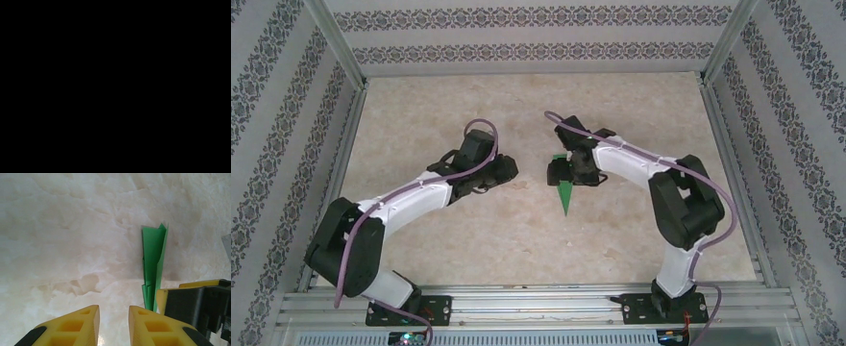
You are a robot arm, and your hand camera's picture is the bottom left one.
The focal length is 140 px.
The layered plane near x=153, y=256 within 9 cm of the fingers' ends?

no

